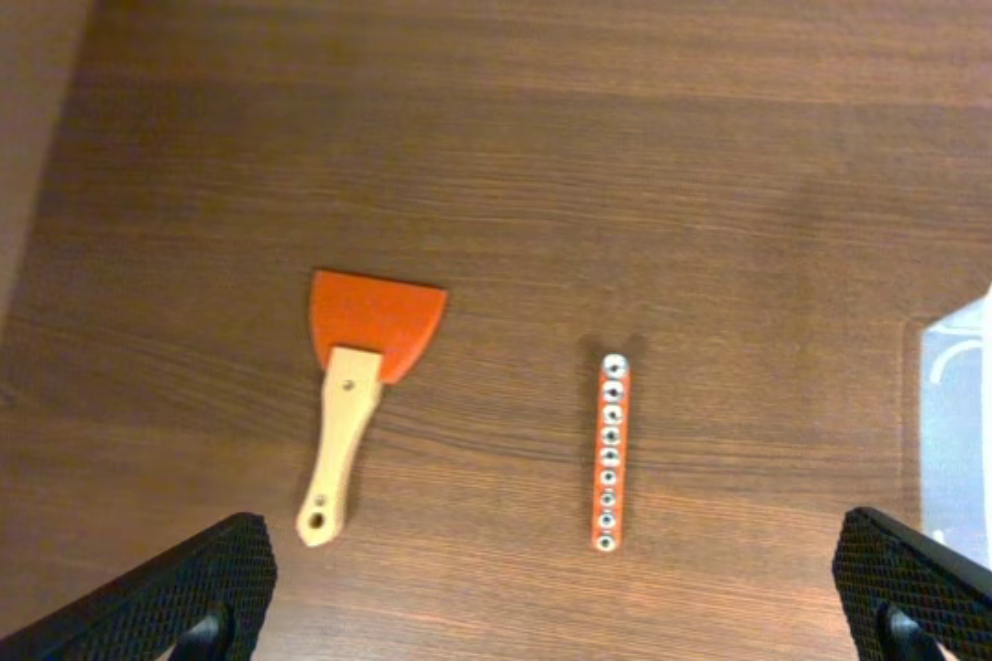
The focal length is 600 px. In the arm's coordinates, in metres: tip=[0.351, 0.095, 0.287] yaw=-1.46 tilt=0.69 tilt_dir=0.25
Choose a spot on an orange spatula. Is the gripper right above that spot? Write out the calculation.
Orange spatula: pixel (375, 314)
Spot straight below the gripper: (605, 488)
Gap right in the image ≈ -0.157 m
Gap up in the image ≈ 0.114 m
Image right, in the arm's axes = (cos(yaw), sin(yaw)) = (cos(-1.46), sin(-1.46)) = (0.111, -0.994)
Image up, in the arm's axes = (-sin(yaw), cos(yaw)) = (0.994, 0.111)
Move = gap right × image right + gap up × image up = -0.157 × (0.111, -0.994) + 0.114 × (0.994, 0.111) = (0.096, 0.169) m
Goal = tip + move = (0.351, 0.095) + (0.096, 0.169) = (0.447, 0.264) m
Distance to move = √(0.096² + 0.169²) = 0.194 m
Lined up (within 0.02 m)? 0.194 ≥ 0.02, so no
